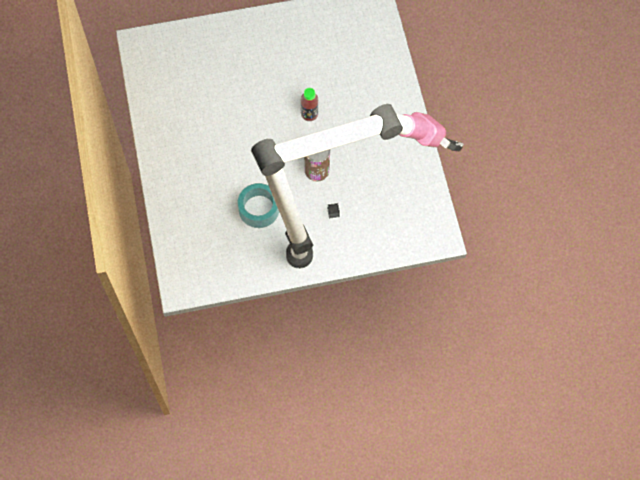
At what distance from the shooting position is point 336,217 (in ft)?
9.670

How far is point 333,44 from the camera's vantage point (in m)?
3.151

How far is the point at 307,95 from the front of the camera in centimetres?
296.0

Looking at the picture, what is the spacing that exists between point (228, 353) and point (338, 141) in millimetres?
1523

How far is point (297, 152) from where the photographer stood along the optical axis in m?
2.340

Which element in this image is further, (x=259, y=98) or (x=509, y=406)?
(x=509, y=406)

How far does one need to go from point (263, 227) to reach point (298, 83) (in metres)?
0.433

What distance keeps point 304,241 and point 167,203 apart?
0.414 metres

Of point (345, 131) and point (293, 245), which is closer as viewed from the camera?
point (345, 131)

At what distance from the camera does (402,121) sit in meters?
2.431

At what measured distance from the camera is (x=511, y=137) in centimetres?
405.4

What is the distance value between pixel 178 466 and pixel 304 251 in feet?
3.656

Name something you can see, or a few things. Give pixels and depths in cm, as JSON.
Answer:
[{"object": "can", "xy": [317, 166], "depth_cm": 290.2}]

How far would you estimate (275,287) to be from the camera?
9.428 feet

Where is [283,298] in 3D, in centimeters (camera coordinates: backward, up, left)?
(-381.3, -19.4, 12.1)

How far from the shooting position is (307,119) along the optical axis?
3.048m

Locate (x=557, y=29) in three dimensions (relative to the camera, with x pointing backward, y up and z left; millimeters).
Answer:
(-4230, 774, -873)

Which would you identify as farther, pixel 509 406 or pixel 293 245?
pixel 509 406
